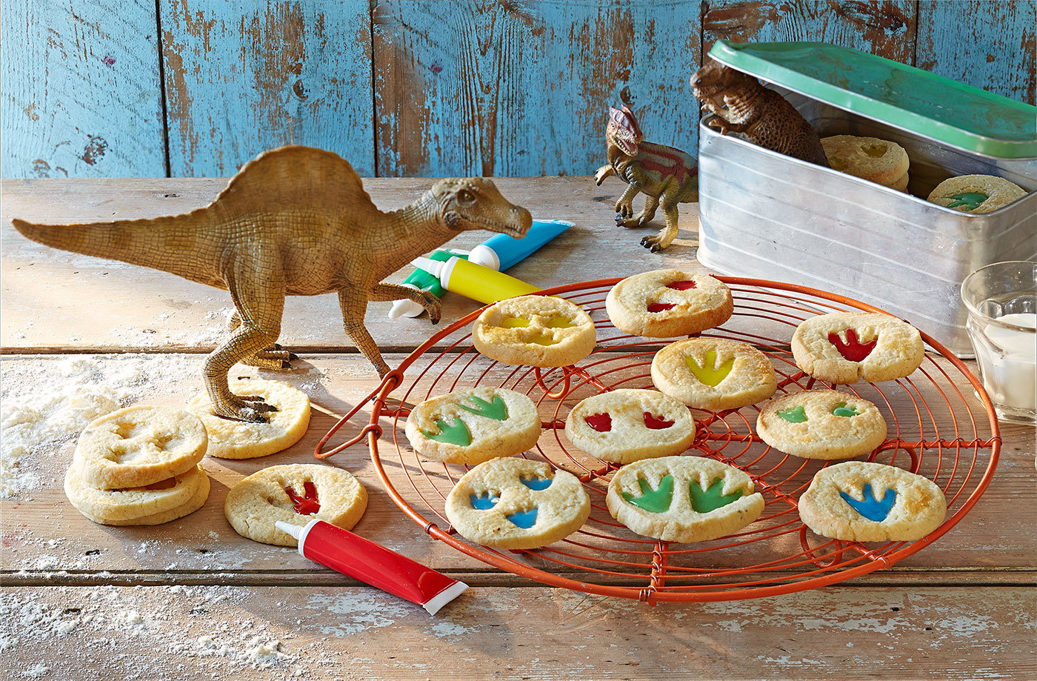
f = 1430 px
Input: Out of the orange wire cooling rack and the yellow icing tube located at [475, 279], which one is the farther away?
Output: yellow icing tube
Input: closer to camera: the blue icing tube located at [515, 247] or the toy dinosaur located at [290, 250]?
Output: toy dinosaur
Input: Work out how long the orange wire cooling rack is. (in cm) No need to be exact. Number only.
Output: 32
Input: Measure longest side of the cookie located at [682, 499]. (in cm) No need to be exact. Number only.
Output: 7
